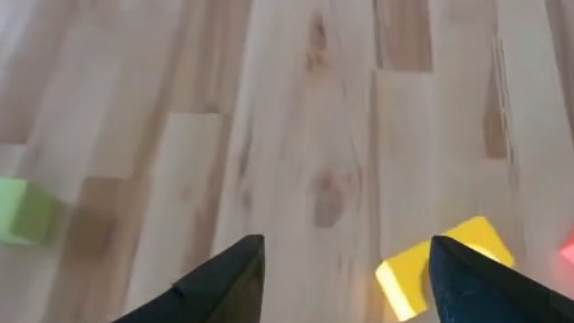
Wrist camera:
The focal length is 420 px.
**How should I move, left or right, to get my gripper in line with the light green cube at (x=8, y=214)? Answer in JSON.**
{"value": "left"}

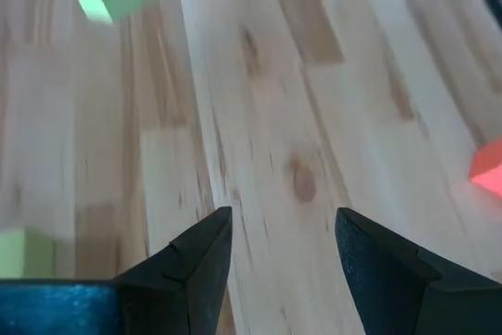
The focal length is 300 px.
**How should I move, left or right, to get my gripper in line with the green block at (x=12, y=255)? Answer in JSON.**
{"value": "left"}

